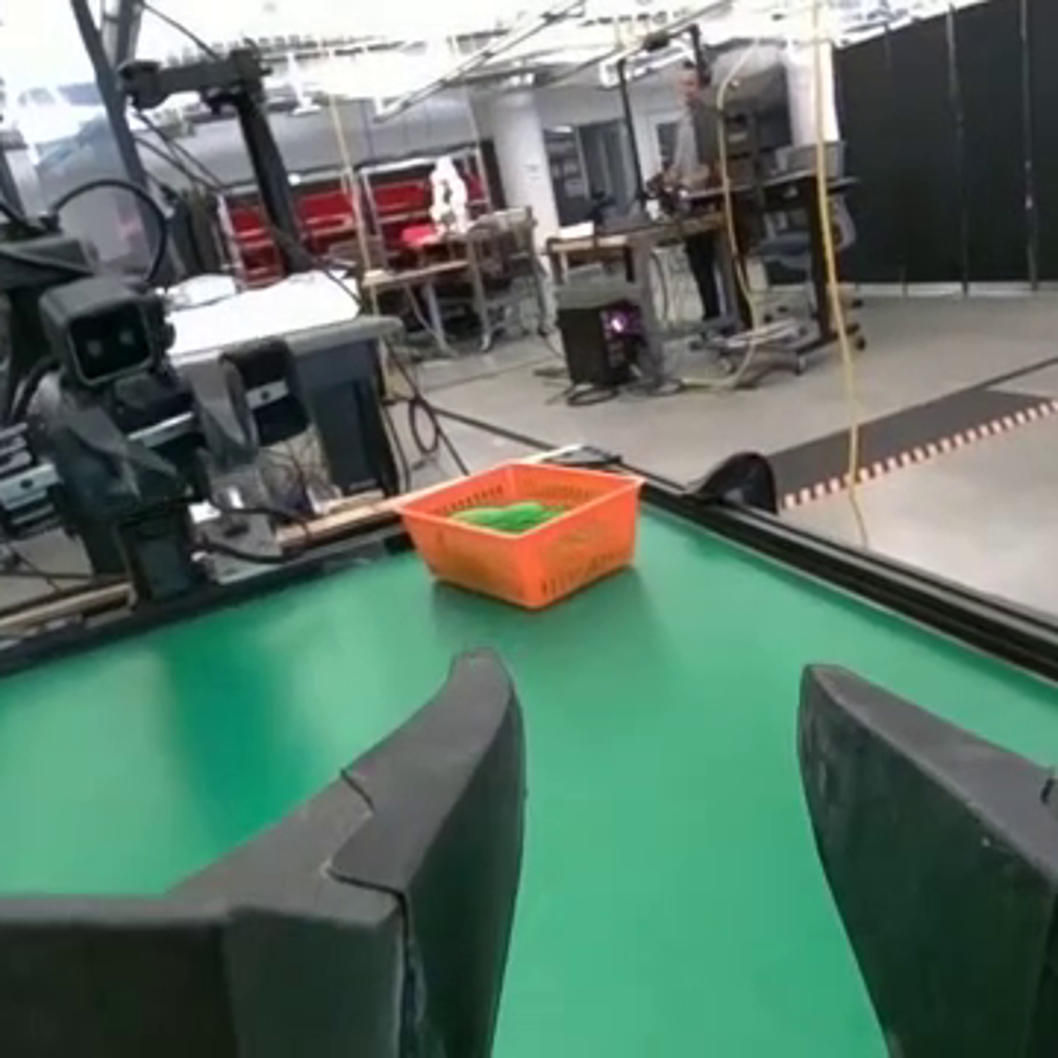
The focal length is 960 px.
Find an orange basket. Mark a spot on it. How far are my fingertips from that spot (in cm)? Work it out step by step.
Where the fingertips would meet: at (669, 696), depth ≈ 10.9 cm
Orange basket: at (527, 568), depth ≈ 59.7 cm
Forward = object depth − fingertip depth = 59.7 − 10.9 = 48.8 cm
Right of the fingertips ≈ -4.1 cm
Down from the fingertips ≈ 0.3 cm
Straight-line distance = √(forward² + right² + down²) = √(48.8² + (-4.1)² + 0.3²) = 49.0 cm
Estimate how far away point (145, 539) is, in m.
0.70
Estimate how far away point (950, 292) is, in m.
6.04
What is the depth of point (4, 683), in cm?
64.5
